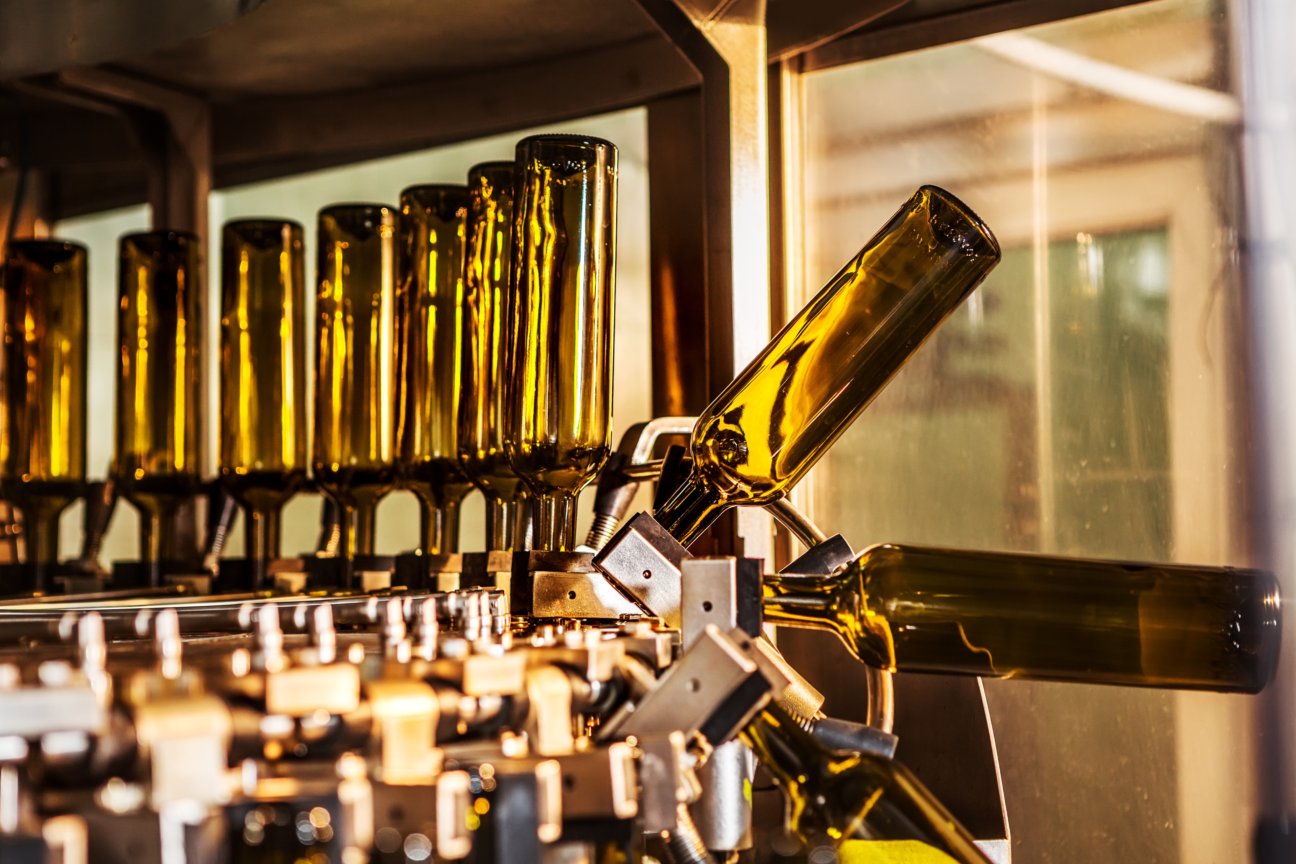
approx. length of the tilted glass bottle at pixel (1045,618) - 10.6in
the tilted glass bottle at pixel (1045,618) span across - 2.5in
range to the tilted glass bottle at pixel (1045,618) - 38.7in
